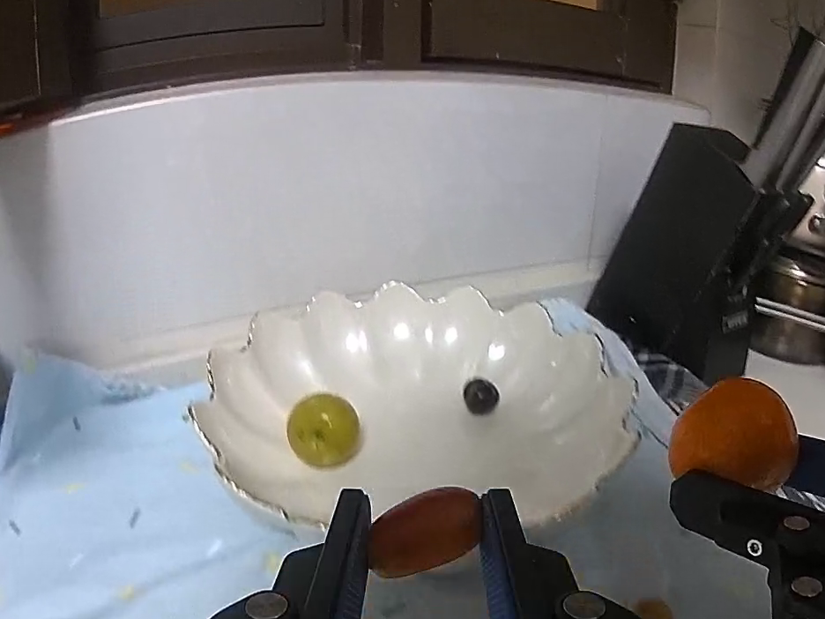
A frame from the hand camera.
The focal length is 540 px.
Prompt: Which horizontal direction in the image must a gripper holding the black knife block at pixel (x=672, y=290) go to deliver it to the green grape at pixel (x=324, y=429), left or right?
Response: left

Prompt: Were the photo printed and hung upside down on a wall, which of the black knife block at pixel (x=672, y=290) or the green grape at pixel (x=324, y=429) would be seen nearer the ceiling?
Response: the green grape

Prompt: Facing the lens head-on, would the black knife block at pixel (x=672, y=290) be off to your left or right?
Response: left

